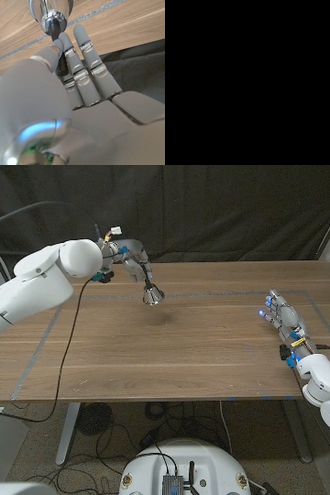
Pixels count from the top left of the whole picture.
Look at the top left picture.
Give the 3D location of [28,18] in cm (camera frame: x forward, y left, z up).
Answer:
(33.1, 18.7, 20.4)

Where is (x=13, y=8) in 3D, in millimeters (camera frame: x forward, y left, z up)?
(293, 218, 214)

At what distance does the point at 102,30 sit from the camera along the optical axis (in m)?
0.425

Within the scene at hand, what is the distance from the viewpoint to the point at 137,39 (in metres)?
0.501

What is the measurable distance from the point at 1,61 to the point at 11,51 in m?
0.166

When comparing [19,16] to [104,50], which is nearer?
[19,16]

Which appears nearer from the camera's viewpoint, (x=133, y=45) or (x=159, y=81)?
(x=159, y=81)

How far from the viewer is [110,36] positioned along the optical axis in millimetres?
467

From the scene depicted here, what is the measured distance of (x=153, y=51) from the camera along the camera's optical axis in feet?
1.728

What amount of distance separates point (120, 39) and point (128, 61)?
0.111 metres

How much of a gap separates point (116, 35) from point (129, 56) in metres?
0.140

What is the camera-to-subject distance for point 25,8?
299 mm

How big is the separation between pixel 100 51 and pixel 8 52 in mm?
495

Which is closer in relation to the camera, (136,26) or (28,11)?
(28,11)

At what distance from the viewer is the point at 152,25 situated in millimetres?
432

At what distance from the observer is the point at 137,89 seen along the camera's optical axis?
0.488 meters

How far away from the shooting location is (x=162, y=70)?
0.480m
